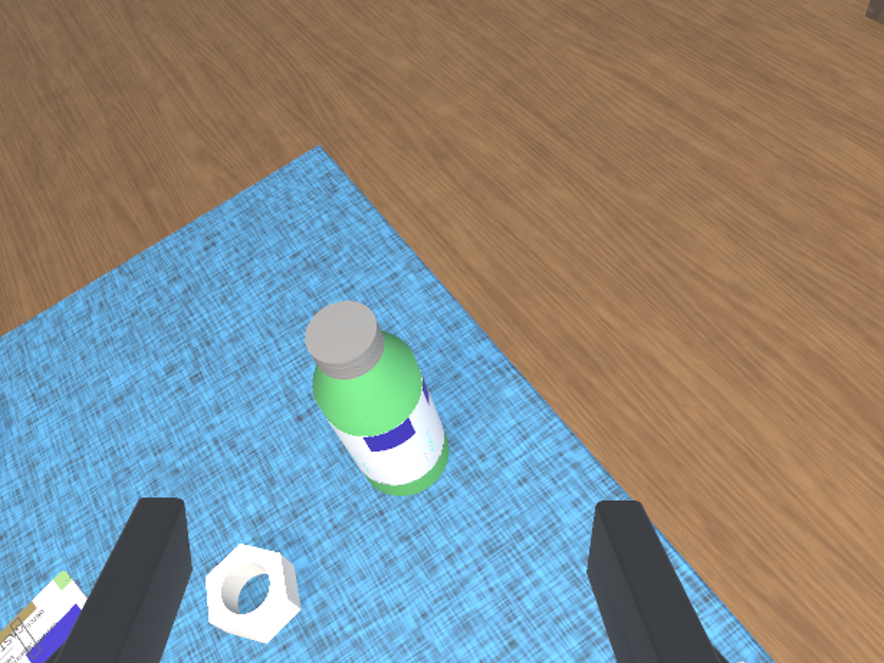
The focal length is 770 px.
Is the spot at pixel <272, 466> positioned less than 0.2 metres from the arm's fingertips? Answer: No
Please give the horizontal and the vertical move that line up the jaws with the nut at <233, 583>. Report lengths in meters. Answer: 0.078 metres to the left and 0.181 metres down
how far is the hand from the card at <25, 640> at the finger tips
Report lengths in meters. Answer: 0.355 metres
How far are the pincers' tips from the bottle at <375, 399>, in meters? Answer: 0.196 metres
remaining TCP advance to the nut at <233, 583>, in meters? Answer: 0.199 metres
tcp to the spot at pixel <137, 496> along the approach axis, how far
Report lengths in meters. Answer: 0.259 metres
